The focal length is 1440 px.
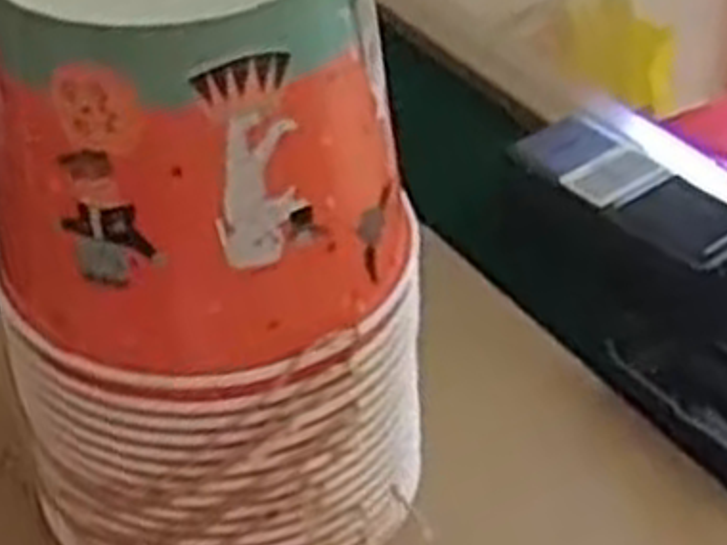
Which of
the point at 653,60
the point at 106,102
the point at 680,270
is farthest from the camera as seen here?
the point at 653,60

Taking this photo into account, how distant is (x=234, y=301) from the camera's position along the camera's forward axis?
48.2 cm

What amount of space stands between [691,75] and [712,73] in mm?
21

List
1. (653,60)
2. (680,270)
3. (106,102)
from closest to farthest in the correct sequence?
(106,102) → (680,270) → (653,60)

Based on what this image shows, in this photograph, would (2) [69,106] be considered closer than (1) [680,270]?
Yes

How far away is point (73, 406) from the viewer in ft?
1.722

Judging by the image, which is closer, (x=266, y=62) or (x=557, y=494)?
(x=266, y=62)

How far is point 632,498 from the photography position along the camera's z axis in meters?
0.604

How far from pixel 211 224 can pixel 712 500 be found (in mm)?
265

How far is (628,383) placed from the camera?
2.177 feet

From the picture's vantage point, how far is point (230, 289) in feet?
1.570

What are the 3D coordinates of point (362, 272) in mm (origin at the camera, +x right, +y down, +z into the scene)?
(-1, 0, 511)

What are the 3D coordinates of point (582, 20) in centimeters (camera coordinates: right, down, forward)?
(19.3, -22.5, 130.8)

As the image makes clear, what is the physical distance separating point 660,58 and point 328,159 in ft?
2.679

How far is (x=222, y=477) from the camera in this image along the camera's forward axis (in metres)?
0.519

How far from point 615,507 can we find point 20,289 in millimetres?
256

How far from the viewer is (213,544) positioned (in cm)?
54.9

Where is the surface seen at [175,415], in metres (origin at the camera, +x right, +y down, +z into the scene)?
(-0.067, 0.051, 0.509)

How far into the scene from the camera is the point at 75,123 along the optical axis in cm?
44.8

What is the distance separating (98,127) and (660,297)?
1.114 feet

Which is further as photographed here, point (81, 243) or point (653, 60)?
point (653, 60)

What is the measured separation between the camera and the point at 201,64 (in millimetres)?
437

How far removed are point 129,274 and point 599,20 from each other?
2.947ft
